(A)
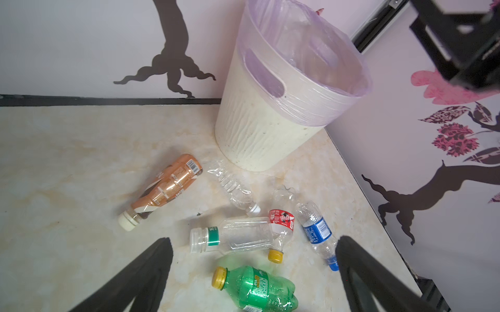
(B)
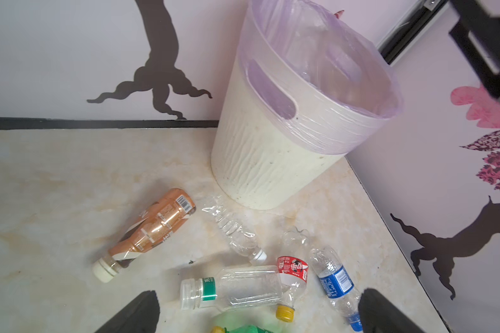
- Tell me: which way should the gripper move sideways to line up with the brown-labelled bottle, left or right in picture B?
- left
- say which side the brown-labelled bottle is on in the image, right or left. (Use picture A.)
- left
